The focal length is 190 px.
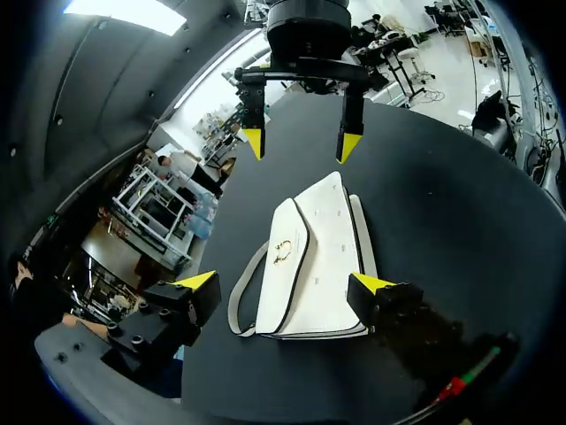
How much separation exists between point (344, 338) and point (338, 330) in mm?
61

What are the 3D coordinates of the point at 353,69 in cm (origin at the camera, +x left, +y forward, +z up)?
(-7.4, 14.5, 14.8)

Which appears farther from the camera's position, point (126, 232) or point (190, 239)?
point (190, 239)

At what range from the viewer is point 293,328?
0.481ft

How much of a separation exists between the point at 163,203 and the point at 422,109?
15.132ft

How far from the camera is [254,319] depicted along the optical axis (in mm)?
256

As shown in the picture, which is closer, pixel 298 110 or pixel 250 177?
pixel 250 177

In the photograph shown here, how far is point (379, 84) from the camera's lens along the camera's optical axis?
1.460m

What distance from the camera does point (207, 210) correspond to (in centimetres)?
354.7

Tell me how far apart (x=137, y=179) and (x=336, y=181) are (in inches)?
168.22

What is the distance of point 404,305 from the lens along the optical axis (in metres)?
0.060

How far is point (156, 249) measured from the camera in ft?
8.847

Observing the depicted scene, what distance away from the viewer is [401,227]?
19.1 centimetres

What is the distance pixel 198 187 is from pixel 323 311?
15.753 feet

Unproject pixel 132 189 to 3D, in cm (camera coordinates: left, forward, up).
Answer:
(310.3, 292.0, 42.6)

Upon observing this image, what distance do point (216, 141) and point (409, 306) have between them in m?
6.064

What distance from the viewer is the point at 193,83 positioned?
4.286 meters

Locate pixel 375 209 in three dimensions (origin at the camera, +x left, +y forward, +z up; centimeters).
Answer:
(-12.7, 23.6, 0.2)

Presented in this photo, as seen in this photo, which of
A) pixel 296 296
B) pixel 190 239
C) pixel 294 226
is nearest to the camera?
pixel 296 296

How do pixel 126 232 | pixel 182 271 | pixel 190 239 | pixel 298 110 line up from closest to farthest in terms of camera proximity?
1. pixel 298 110
2. pixel 126 232
3. pixel 182 271
4. pixel 190 239

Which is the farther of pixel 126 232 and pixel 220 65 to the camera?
pixel 220 65

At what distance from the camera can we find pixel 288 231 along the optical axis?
0.238 metres

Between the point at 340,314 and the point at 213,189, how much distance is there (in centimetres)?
493.0
